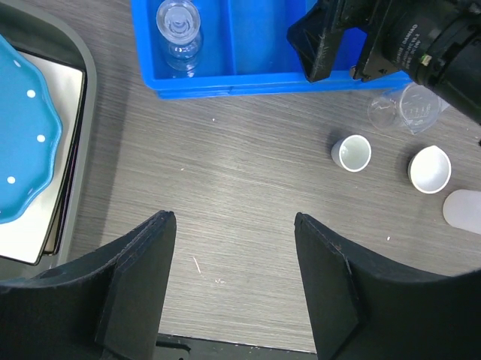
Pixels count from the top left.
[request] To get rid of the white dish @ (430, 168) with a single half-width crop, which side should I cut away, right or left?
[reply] Right.
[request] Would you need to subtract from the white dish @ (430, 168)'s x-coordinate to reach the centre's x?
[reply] Yes.
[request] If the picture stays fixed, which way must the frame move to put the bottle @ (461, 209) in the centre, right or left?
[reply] Right.
